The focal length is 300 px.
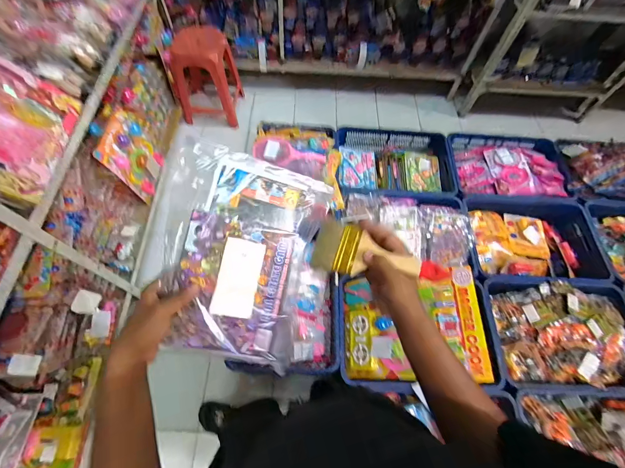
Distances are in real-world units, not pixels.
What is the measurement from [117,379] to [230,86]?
1968 millimetres

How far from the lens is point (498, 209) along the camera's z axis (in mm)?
1514

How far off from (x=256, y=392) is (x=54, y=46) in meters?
1.554

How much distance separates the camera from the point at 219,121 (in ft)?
6.837

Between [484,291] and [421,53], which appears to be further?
[421,53]

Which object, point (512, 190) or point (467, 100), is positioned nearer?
point (512, 190)

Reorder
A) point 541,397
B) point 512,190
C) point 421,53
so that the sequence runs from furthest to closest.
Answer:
1. point 421,53
2. point 512,190
3. point 541,397

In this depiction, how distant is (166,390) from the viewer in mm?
1195

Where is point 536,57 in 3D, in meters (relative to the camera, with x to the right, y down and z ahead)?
(1.523, -1.205, 2.032)

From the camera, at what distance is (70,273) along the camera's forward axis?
1083 millimetres

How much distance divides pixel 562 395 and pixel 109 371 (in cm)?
150.4

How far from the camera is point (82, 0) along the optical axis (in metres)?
1.184

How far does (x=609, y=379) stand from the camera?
1098 millimetres

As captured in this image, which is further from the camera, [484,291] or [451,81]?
[451,81]

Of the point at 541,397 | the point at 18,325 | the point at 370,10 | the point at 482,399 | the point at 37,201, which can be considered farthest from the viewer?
the point at 370,10

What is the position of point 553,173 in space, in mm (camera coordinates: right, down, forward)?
(1258, -316, 1558)

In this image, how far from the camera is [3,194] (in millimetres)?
783

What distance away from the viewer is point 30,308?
3.259 ft

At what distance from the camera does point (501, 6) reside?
1.803 meters

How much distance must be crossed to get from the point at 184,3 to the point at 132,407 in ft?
7.174

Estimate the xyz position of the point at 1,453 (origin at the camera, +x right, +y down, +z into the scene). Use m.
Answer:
(-1.006, 0.711, 0.965)

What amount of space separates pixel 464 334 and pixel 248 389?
0.933 m

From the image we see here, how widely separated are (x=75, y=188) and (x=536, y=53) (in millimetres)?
2747
